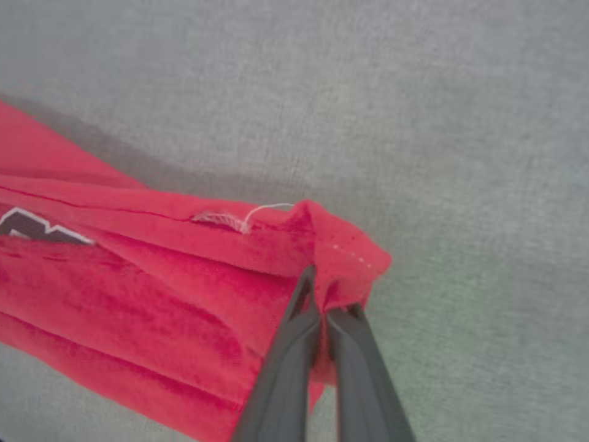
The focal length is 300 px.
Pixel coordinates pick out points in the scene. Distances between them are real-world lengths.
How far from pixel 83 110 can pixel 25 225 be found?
0.08m

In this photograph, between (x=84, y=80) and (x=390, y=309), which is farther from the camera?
(x=84, y=80)

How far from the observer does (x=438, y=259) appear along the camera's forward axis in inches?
5.81

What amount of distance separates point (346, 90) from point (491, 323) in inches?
5.57

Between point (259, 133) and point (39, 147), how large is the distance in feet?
0.45

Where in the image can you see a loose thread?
(252, 213)

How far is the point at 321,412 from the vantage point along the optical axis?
15.4 cm

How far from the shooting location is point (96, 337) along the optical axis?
17.2cm

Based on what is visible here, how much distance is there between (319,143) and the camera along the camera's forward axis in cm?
16.7

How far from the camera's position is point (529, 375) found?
134 millimetres

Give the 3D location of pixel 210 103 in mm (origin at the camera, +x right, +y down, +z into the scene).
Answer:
(-50, -70, 184)

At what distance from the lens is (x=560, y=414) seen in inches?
5.08

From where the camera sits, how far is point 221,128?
180mm

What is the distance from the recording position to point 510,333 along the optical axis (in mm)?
138

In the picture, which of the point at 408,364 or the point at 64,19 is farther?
the point at 64,19

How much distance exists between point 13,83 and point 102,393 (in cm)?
21.7

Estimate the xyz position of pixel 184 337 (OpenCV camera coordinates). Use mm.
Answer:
(-56, 60, 160)
